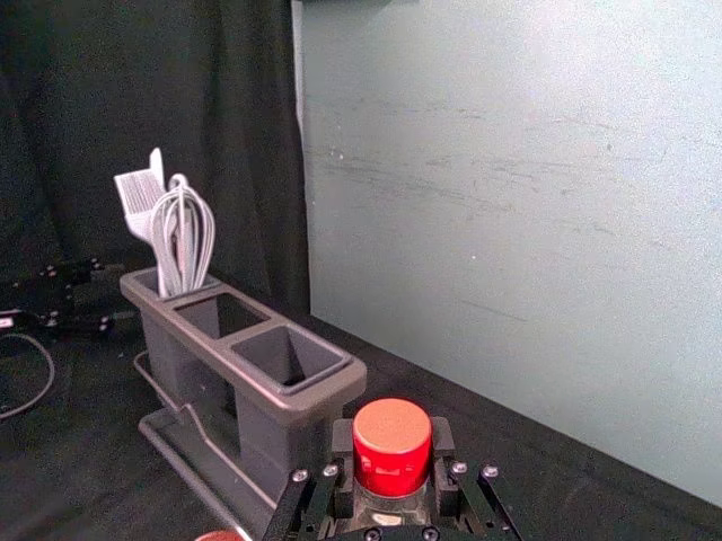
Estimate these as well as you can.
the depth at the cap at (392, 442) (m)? I'd say 0.137 m.
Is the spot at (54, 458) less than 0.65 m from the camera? yes
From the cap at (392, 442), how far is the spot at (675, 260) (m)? About 0.618 m.
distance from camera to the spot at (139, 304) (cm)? Approximately 34.3 cm.
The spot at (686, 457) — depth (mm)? The camera is 653 mm from the spot at (686, 457).
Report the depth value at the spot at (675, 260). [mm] 592 mm, roughly.
